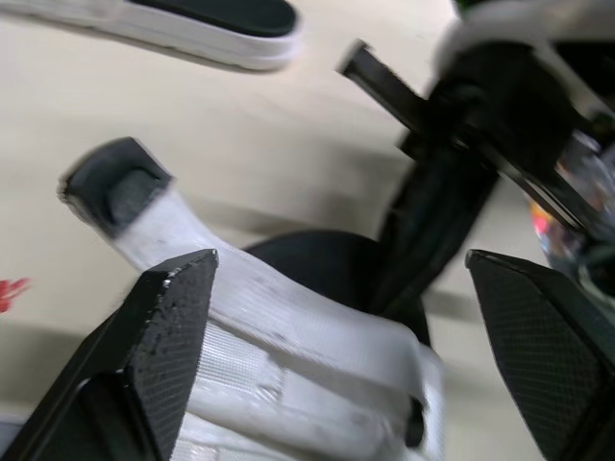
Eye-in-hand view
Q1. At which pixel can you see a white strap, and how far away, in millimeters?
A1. x=288, y=316, 121 mm

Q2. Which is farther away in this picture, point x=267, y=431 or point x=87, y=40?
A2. Point x=87, y=40

